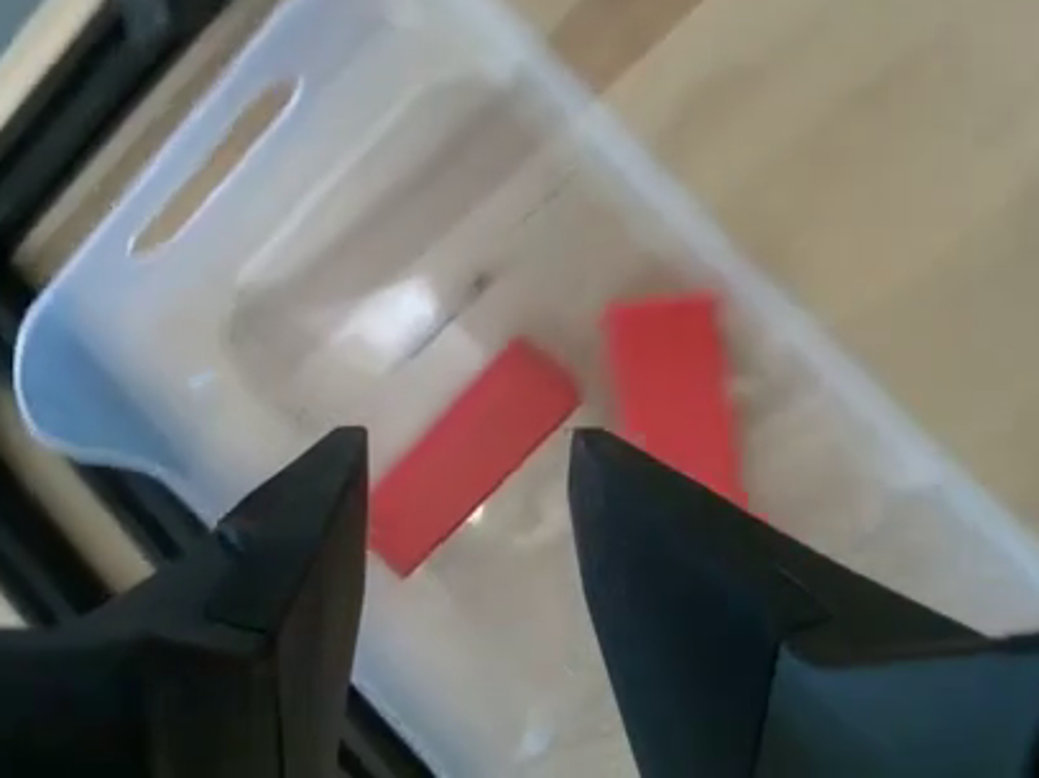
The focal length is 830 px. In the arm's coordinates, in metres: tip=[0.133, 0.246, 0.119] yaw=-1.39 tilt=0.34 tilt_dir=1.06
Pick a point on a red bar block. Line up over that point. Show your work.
Red bar block: at (511, 409)
Spot straight below the gripper: (568, 333)
Offset right in the image ≈ -0.014 m
Offset up in the image ≈ -0.019 m
Image right, in the arm's axes = (cos(yaw), sin(yaw)) = (cos(-1.39), sin(-1.39)) = (0.180, -0.984)
Image up, in the arm's axes = (-sin(yaw), cos(yaw)) = (0.984, 0.180)
Move = offset right × image right + offset up × image up = -0.014 × (0.180, -0.984) + (-0.019) × (0.984, 0.180) = (-0.021, 0.010) m
Goal = tip + move = (0.133, 0.246) + (-0.021, 0.010) = (0.112, 0.256) m
Distance to move = √((-0.021)² + 0.010²) = 0.023 m
Lined up to begin with (within 0.02 m)? 0.023 ≥ 0.02, so no
